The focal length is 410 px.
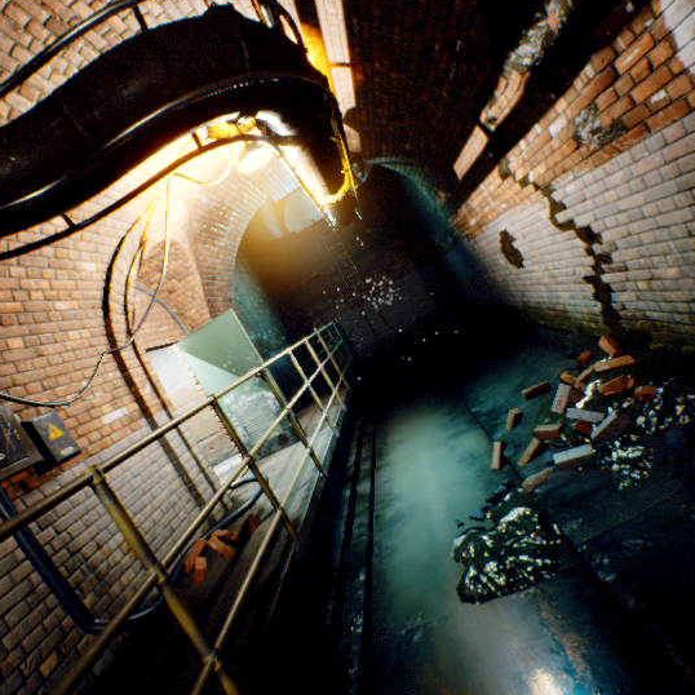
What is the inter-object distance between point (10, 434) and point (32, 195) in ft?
5.14

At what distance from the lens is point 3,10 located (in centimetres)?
245

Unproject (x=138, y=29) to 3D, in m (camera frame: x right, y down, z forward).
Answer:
(-1.49, -2.26, 2.99)

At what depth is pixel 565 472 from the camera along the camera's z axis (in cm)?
361

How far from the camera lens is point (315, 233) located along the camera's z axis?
12.3 m

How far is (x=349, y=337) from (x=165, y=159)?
847cm

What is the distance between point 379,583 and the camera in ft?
12.1

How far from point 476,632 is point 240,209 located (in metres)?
6.78

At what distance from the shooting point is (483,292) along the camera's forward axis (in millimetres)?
8469

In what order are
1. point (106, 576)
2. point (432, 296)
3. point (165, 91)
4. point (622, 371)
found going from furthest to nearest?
point (432, 296) → point (622, 371) → point (106, 576) → point (165, 91)

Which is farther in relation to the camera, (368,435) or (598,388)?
(368,435)

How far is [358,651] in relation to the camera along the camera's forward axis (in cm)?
288

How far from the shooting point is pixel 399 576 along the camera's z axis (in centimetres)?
362

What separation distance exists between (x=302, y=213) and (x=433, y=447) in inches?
913

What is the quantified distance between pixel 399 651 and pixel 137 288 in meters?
5.27

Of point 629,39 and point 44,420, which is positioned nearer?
point 629,39

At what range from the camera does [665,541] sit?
2482mm

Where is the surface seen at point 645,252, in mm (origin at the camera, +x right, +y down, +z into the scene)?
(2137, -677, 3099)

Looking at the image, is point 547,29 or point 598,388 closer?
point 547,29

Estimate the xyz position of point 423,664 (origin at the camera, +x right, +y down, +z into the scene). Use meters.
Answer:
(0.50, 2.11, 2.67)

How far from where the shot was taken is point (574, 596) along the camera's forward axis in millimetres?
2615

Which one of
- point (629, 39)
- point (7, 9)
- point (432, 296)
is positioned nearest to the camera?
point (629, 39)

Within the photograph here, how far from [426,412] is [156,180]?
5968mm
